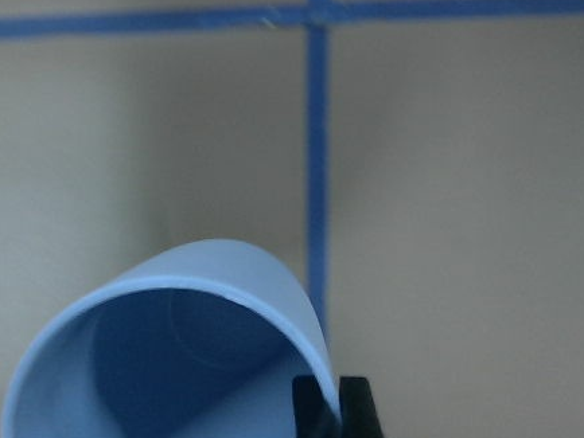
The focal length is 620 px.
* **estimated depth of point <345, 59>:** 9.6 inches
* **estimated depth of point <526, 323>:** 11.2 inches
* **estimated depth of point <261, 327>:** 10.0 inches
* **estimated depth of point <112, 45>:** 9.3 inches
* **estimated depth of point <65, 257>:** 10.4 inches
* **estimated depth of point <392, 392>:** 11.5 inches
